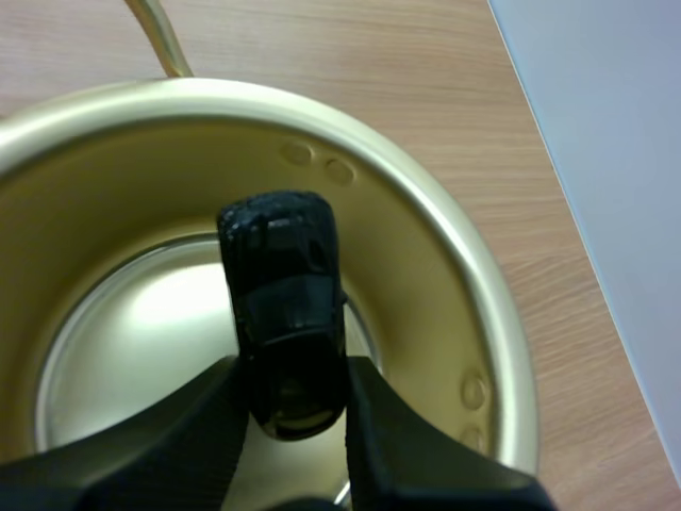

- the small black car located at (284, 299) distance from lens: 9.7 cm
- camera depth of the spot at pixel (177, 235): 16.2 cm
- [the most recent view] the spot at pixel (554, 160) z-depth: 24.9 cm
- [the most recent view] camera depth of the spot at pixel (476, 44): 27.0 cm
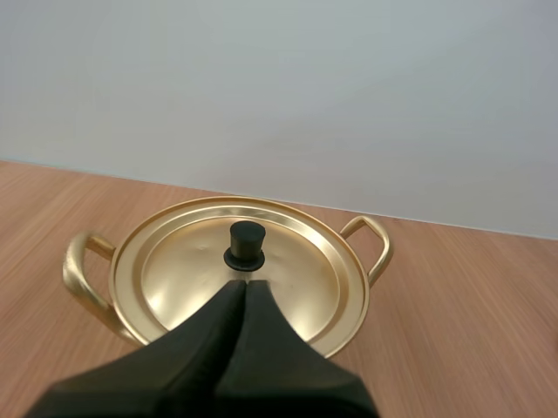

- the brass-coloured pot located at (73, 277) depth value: 17.1 cm
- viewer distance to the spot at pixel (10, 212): 33.2 cm
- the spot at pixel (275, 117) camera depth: 38.2 cm
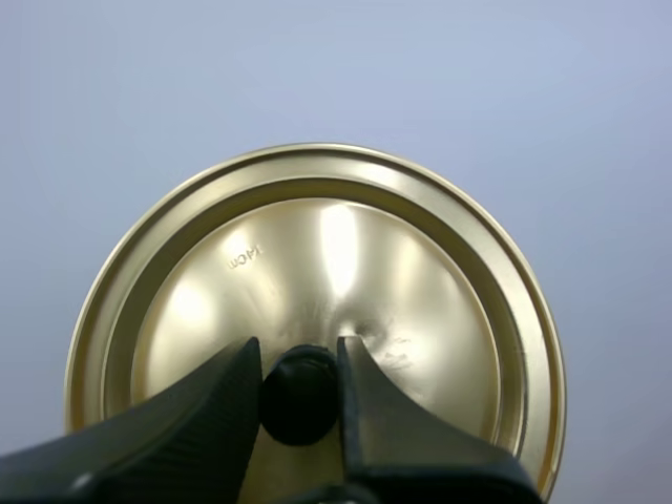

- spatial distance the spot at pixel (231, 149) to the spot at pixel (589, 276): 30.0 cm
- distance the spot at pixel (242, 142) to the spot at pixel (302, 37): 9.6 cm
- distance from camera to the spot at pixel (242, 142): 31.3 cm
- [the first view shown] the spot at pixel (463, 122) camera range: 24.1 cm
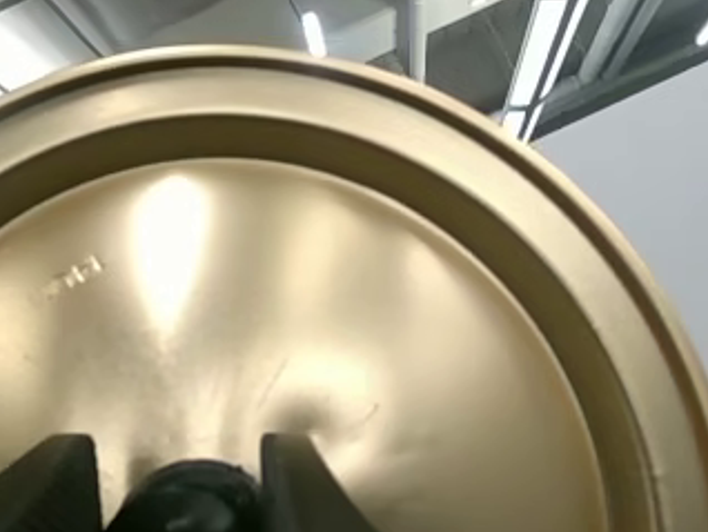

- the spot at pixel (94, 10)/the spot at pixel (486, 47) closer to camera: The spot at pixel (94, 10)
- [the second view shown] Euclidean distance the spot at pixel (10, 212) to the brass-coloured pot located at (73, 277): 23.2 cm
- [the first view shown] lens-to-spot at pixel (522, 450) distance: 10.5 cm
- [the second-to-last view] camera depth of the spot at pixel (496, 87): 32.2 cm
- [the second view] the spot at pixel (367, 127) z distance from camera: 39.0 cm
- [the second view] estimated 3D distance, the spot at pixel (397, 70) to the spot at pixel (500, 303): 26.5 cm
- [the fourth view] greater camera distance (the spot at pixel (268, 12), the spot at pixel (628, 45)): The spot at pixel (628, 45)
